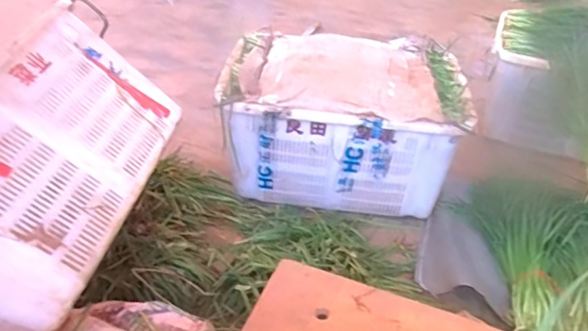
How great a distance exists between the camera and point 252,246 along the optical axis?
1.33 m

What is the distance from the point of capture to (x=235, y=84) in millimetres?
1410

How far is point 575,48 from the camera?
1587mm

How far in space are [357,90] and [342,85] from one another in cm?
4.6

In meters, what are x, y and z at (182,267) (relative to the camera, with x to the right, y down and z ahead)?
(-0.273, 0.251, 1.201)

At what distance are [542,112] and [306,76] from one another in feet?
2.98

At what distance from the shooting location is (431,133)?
1276mm

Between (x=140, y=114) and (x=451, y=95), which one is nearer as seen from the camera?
(x=140, y=114)

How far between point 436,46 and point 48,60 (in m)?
1.15

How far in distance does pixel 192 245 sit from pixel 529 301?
847mm

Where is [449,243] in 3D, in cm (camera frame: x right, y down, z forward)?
(44.7, 22.3, 141.1)

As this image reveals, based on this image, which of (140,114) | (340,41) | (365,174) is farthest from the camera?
(340,41)

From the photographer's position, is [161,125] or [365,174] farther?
[365,174]

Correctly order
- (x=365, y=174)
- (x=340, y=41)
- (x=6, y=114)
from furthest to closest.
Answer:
(x=340, y=41) > (x=365, y=174) > (x=6, y=114)

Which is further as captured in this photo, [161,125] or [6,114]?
[161,125]

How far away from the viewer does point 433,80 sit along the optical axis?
4.494ft

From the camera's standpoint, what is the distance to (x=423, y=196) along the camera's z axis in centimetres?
143.4

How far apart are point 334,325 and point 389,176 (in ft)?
2.17

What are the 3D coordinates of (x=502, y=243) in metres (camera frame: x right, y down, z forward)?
(0.564, 0.211, 1.324)

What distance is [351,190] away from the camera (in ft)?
4.73

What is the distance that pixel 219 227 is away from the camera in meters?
1.39

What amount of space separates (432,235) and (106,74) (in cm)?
99.2

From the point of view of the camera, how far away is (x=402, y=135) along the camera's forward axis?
1293mm
